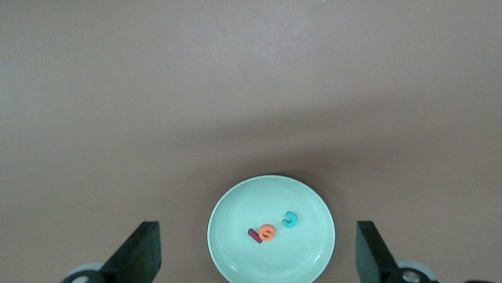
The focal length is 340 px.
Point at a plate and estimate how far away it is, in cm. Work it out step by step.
Position in the image: (278, 266)
Opposite edges: (227, 192), (315, 280)
Size in pixels = √((315 − 227)² + (280 − 192)²) = 124 px
Physical size ≈ 19.5 cm
Depth = focal length × physical size ÷ size in pixels = 340 × 19.5 ÷ 124 = 53.5 cm
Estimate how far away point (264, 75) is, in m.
0.52
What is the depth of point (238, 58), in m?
0.51
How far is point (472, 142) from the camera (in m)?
0.53
